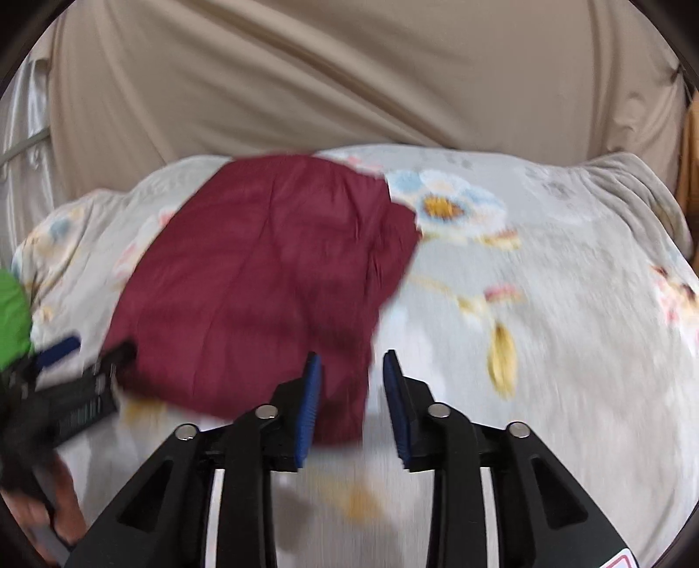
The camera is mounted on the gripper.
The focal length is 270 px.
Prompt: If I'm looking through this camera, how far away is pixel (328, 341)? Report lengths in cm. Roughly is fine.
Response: About 15 centimeters.

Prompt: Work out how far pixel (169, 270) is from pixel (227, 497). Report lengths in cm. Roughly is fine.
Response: About 19 centimeters.

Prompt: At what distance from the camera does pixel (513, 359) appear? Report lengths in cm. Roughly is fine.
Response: About 19 centimeters.

